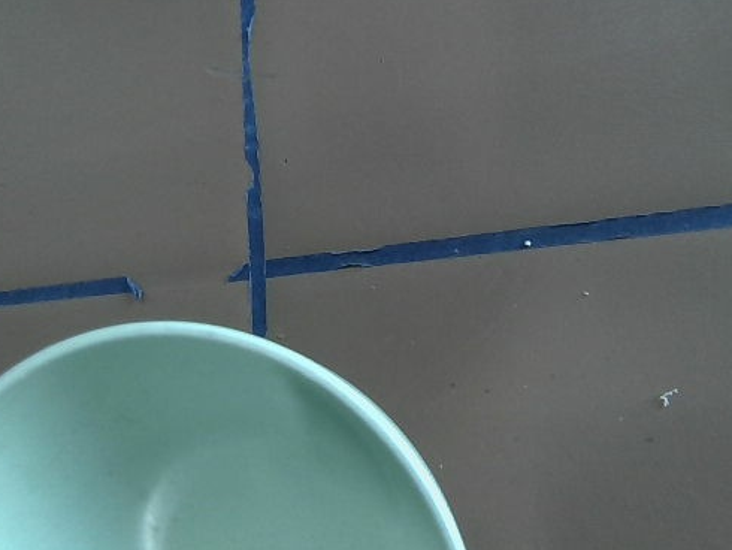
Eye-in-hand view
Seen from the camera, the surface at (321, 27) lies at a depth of 37.4 centimetres.
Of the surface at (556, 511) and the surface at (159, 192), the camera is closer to the surface at (556, 511).
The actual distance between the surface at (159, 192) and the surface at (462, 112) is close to 18.8 centimetres.
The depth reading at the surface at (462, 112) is 33.8 centimetres.
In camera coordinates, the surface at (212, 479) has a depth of 19.3 centimetres.
